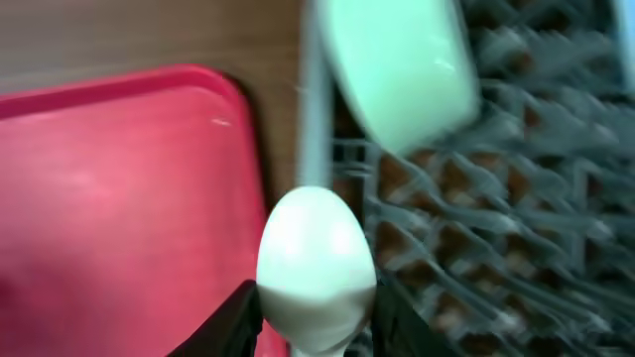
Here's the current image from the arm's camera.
Which is closest to the camera between point (65,184) and point (449,21)?
Point (449,21)
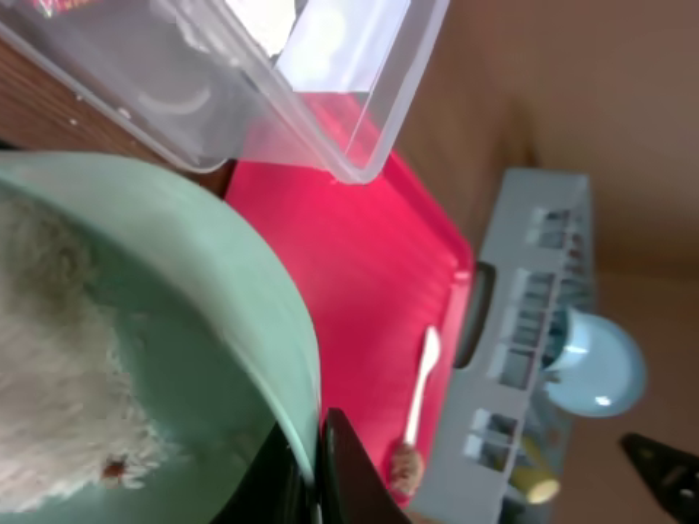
Which is closest to the camera between point (607,342) and point (86,22)?
Point (86,22)
